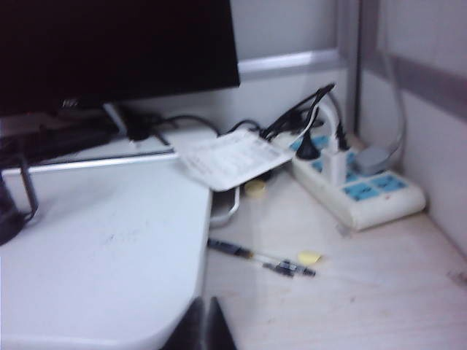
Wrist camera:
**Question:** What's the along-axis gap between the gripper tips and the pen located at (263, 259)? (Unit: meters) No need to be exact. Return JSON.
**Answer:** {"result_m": 0.21}

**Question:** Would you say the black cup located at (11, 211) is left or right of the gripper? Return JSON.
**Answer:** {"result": "left"}

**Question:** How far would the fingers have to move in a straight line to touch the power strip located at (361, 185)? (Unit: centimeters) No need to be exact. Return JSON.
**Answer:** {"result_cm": 37}

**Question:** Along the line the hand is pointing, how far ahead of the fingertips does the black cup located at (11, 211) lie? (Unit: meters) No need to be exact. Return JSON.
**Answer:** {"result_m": 0.23}

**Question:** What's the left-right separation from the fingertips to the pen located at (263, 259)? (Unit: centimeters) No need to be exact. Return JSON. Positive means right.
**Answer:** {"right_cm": 3}

